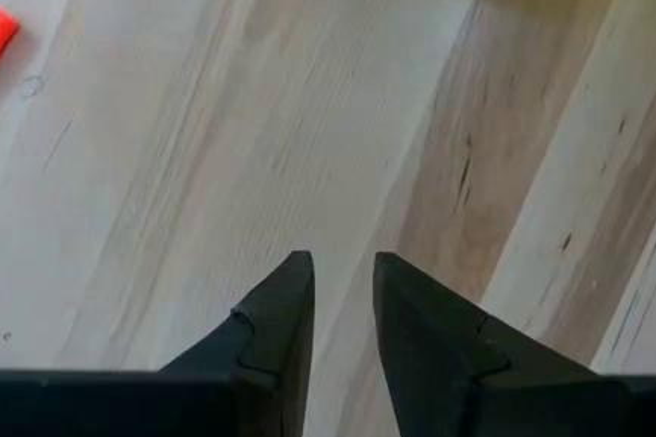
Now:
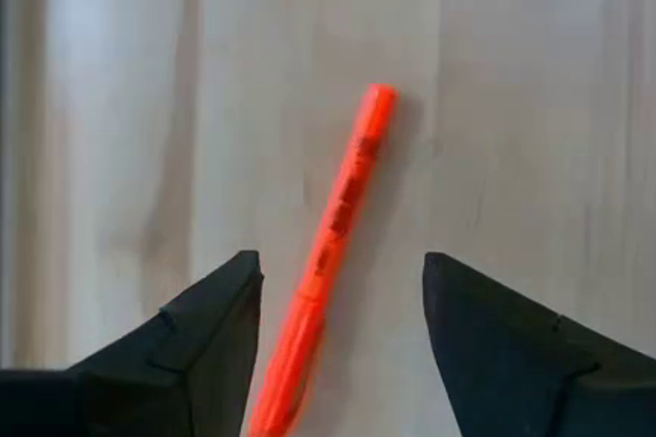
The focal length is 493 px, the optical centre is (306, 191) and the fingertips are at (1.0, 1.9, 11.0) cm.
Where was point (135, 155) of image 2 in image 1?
out of view
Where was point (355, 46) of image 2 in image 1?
out of view
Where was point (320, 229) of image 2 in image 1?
out of view
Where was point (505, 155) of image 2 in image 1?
[90, 110]
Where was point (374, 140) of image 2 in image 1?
out of view
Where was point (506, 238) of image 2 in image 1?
[69, 180]
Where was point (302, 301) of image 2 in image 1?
out of view
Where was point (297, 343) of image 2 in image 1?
out of view
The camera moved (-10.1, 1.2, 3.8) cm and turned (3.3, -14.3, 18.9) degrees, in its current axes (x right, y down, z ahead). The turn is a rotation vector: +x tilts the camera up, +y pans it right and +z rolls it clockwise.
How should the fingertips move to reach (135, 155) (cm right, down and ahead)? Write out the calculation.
In image 1: out of view, so can't triangulate
Depth ≈ 19.6 cm
Right of the camera = (x - centre x) * depth / focal length = (135 - 306) * 19.6 / 493 = -6.8 cm
Down from the camera = (y - centre y) * depth / focal length = (155 - 191) * 19.6 / 493 = -1.4 cm
Offset = (right, down, depth) - fingertips = (-6.8, -1.4, 19.6) - (1.0, 1.9, 11.0) = (-7.8, -3.3, 8.6) cm
Between the fingers? no
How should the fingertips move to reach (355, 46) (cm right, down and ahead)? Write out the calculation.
In image 1: out of view, so can't triangulate
Depth ≈ 17.0 cm
Right of the camera = (x - centre x) * depth / focal length = (355 - 306) * 17.0 / 493 = 1.7 cm
Down from the camera = (y - centre y) * depth / focal length = (46 - 191) * 17.0 / 493 = -5.0 cm
Offset = (right, down, depth) - fingertips = (1.7, -5.0, 17.0) - (1.0, 1.9, 11.0) = (0.7, -6.9, 6.0) cm
Between the fingers? no
